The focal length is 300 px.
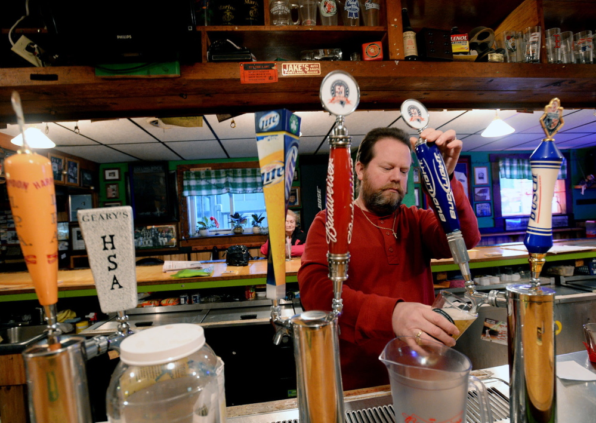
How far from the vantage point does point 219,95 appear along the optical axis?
1.45 meters

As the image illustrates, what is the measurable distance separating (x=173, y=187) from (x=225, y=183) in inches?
38.1

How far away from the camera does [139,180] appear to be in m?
5.59

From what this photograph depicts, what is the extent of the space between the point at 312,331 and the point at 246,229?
5.70m

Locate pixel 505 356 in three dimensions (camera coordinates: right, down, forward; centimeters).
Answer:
(158, 110, 230)

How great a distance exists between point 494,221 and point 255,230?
5211 mm

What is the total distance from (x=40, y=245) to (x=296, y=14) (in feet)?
6.09

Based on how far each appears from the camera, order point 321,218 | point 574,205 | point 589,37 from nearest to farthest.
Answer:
point 321,218 < point 589,37 < point 574,205

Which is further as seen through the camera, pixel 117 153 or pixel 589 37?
pixel 117 153

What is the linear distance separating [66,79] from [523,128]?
5.80 meters

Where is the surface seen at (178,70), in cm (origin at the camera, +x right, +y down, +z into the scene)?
(-49, -58, 124)

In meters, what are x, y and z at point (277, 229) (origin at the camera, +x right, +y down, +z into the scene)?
(-0.03, 0.02, 0.42)

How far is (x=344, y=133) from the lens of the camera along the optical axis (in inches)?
16.1

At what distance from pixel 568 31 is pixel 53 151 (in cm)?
581

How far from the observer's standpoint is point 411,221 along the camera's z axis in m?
1.36

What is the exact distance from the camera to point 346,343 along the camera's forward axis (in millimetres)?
1190

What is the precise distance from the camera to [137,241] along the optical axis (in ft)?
17.7

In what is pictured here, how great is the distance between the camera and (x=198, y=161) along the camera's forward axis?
5848mm

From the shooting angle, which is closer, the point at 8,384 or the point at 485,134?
the point at 8,384

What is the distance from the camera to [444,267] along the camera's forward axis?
2594 millimetres

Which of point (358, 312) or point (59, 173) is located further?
point (59, 173)

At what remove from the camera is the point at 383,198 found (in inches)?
49.9

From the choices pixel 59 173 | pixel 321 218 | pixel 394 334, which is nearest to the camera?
pixel 394 334
